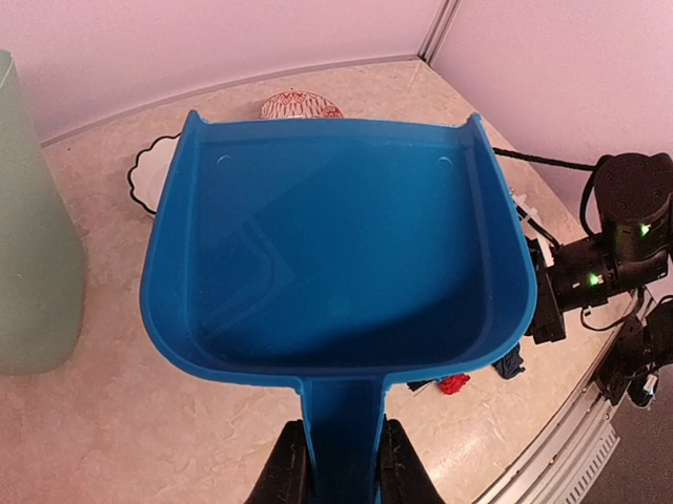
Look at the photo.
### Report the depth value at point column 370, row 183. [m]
Its depth is about 0.135 metres.

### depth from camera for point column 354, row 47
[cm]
Approximately 70.8 centimetres.

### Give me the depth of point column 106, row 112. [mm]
Somewhere near 499 millimetres.

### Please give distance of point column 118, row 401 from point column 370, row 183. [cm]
About 34.1 centimetres.

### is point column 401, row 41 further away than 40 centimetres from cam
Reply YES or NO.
YES

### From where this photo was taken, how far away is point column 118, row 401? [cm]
Somewhere near 31.0 centimetres.

